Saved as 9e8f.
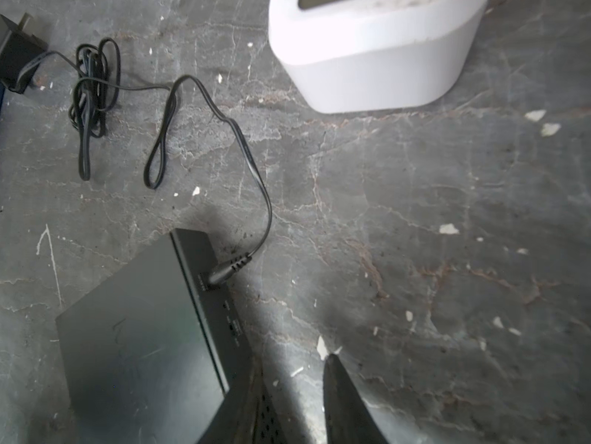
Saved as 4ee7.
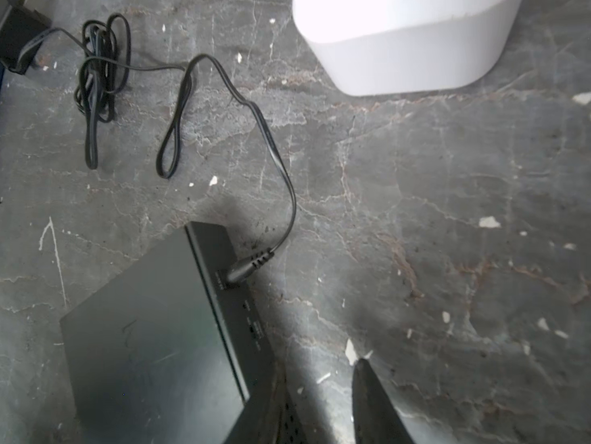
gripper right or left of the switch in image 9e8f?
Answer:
right
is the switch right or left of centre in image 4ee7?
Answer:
left
